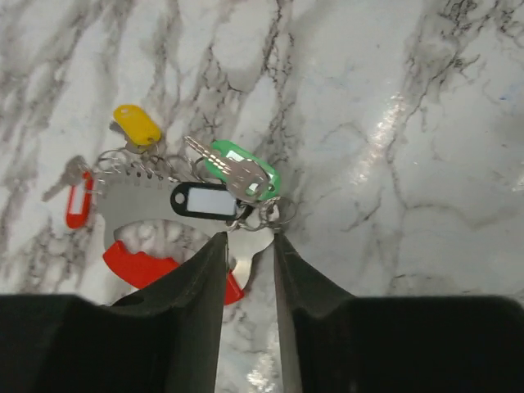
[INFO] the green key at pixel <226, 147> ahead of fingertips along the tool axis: 2 inches
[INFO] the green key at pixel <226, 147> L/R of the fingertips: left
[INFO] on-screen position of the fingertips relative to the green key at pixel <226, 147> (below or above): below
